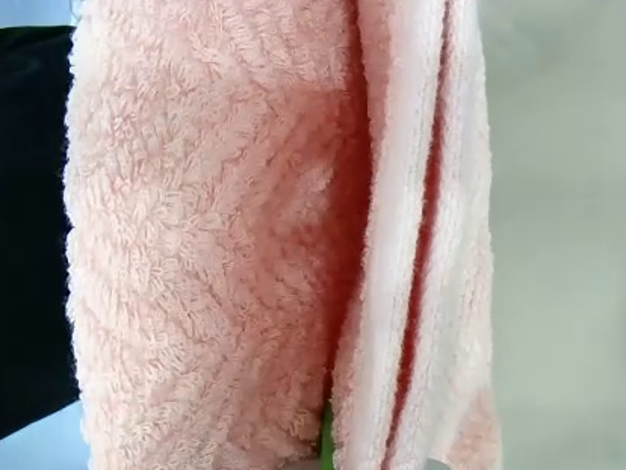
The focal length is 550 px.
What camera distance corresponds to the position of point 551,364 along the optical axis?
0.445 meters

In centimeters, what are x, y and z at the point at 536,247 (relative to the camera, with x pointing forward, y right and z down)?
(44.9, 19.3, 0.9)

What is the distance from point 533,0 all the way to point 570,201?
0.618ft

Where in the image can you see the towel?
(294, 256)

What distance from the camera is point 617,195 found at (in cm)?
42.0

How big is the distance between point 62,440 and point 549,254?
209.2 cm

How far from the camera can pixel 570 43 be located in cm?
43.1

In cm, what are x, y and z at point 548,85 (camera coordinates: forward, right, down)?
(44.1, 20.3, -13.5)

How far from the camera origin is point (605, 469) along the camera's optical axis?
0.423 m

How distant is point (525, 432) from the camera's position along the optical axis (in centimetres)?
45.4

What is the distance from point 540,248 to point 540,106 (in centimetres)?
12.6

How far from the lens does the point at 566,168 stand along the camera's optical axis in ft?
1.435

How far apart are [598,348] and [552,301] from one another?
6.0 cm

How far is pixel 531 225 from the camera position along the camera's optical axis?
0.451m

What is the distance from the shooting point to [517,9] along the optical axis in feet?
1.471
